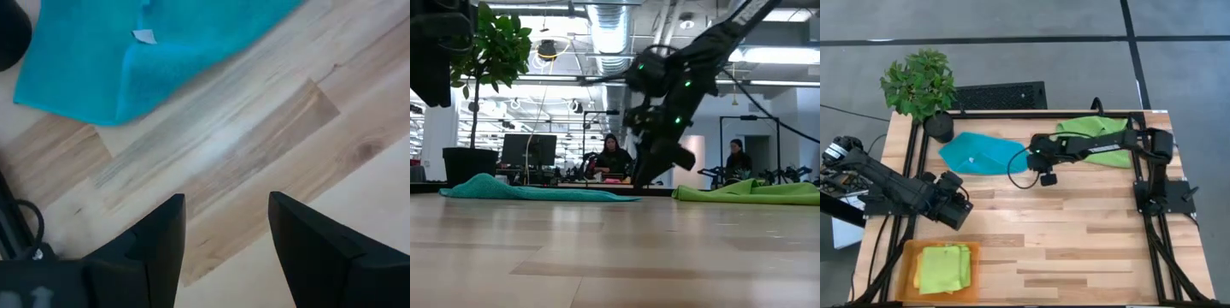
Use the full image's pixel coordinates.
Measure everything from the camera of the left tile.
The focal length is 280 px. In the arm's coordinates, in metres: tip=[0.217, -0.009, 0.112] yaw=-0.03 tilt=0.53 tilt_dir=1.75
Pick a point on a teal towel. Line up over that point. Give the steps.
Teal towel: pixel (138, 51)
Where the gripper would land: (230, 204)
Gap right in the image ≈ -0.074 m
Gap up in the image ≈ 0.126 m
Image right, in the arm's axes = (cos(yaw), sin(yaw)) = (cos(-0.03), sin(-0.03)) = (1.000, -0.030)
Image up, in the arm's axes = (-sin(yaw), cos(yaw)) = (0.030, 1.000)
Move = gap right * image right + gap up * image up = -0.074 * (1.000, -0.030) + 0.126 * (0.030, 1.000) = (-0.070, 0.128) m
Goal = tip + move = (0.217, -0.009) + (-0.070, 0.128) = (0.147, 0.119) m
Length of the move = sqrt((-0.070)^2 + 0.128^2) = 0.146 m
Lined up before moving (within 0.02 m)? 0.146 >= 0.02, so no
